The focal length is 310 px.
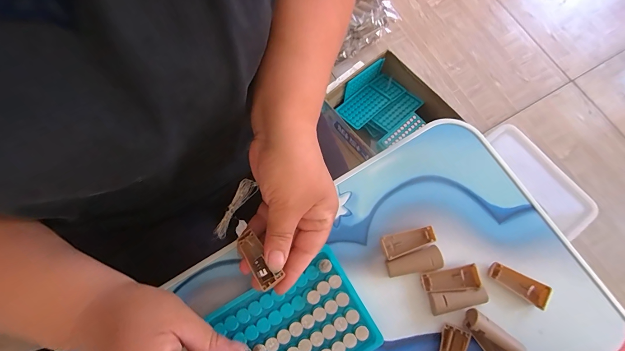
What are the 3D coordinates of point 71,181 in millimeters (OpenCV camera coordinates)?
(-154, 4, 195)

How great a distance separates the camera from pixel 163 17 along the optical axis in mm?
168

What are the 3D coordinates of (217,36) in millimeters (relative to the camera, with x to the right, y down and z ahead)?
(-59, -86, 190)

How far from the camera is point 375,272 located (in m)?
0.28

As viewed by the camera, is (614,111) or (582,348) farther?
(614,111)

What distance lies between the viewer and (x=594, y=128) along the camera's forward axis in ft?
2.86

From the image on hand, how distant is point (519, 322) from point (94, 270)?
14.28 inches

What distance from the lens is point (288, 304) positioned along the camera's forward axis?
267mm

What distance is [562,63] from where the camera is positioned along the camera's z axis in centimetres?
92.5

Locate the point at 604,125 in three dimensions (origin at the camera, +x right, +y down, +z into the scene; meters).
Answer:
(0.834, -0.144, 0.874)

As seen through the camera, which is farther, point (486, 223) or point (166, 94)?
point (486, 223)

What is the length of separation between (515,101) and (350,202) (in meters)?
0.83

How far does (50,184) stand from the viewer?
18.7 cm

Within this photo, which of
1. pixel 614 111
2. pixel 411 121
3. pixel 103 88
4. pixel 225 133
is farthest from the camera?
pixel 614 111

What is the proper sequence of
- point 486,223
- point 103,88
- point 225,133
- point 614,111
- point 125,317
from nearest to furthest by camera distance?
point 103,88 < point 125,317 < point 225,133 < point 486,223 < point 614,111

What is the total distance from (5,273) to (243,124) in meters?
0.21

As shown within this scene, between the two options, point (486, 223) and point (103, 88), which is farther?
point (486, 223)

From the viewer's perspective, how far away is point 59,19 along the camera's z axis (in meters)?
0.15

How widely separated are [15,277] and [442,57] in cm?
105.5

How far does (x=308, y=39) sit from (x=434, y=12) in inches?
36.53

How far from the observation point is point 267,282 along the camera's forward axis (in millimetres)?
241

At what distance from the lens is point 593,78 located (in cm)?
91.4

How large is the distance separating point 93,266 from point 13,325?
0.189 ft
